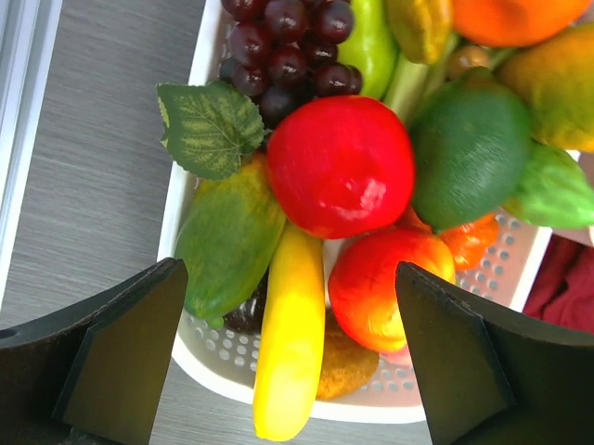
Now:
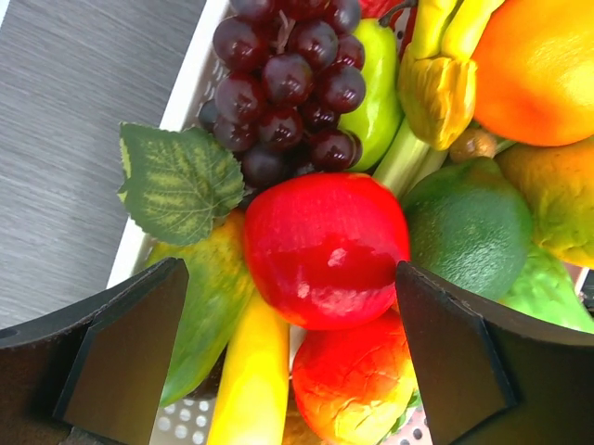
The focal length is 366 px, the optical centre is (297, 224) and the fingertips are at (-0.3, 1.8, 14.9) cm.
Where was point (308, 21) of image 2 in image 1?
out of view
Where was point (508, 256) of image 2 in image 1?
[507, 147]
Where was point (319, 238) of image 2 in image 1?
[330, 156]
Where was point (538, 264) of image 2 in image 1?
[546, 161]
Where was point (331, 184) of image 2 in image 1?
[334, 107]
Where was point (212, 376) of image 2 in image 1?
[258, 298]
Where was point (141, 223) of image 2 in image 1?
[182, 163]
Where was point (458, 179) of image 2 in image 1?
[454, 90]
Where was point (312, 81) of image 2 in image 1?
[307, 18]
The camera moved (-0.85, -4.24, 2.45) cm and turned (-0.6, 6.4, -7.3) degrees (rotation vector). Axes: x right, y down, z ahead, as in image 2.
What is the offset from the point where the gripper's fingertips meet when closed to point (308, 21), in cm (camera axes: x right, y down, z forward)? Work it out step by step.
Same point in image 1: out of view, so can't triangulate
Depth ≈ 14.4 cm
Right of the camera = (x − centre x) × depth / focal length = (308 − 297) × 14.4 / 366 = 0.4 cm
Down from the camera = (y − centre y) × depth / focal length = (21 − 224) × 14.4 / 366 = -8.0 cm
From the fingertips = (right, down, depth) − fingertips = (0.4, -8.0, 14.4) − (-0.3, 1.8, 14.9) = (0.7, -9.8, -0.5) cm
Between the fingers? no
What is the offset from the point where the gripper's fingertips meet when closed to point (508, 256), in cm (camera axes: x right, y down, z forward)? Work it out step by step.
Same point in image 1: (507, 147)
Lens distortion: small
With the camera's turn undone = (507, 147) rotated by (0.6, -6.4, 7.3) degrees = (464, 171)
Parallax in y = 171 − 256 = -85 px
Pixels from centre = 171 − 224 = -53 px
Depth = (focal length × move down − pixels from centre × move ahead) / parallax = (366 × (-4.24) − (-53) × 2.45) / (-85) = (-1551.84 − (-129.85)) / (-85) = -1421.99 / (-85) = 16.7 cm
Right of the camera = (x − centre x) × depth / focal length = (508 − 297) × 16.7 / 366 = 9.6 cm
Down from the camera = (y − centre y) × depth / focal length = (256 − 224) × 16.7 / 366 = 1.5 cm
From the fingertips = (right, down, depth) − fingertips = (9.6, 1.5, 16.7) − (-0.3, 1.8, 14.9) = (9.9, -0.3, 1.8) cm
Between the fingers? no
